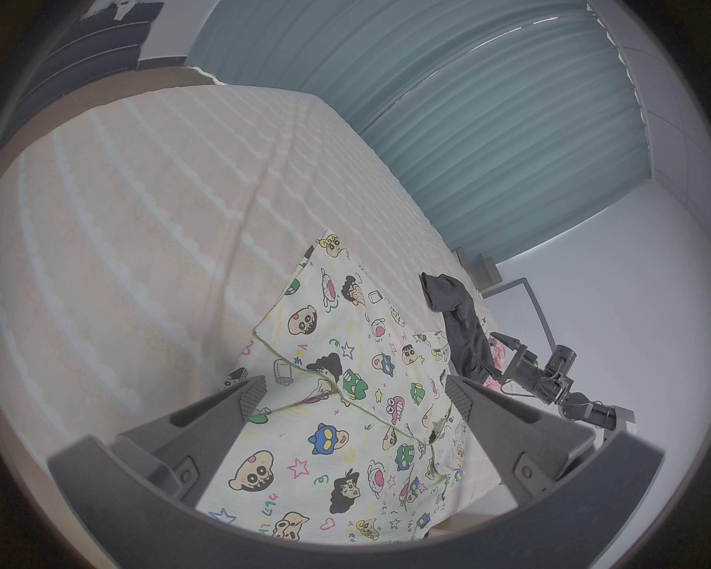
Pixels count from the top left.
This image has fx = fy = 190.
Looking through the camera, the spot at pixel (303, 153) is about 42.2 cm away.
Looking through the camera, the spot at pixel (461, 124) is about 90.9 cm away.
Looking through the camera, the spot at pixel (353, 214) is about 47.0 cm away.
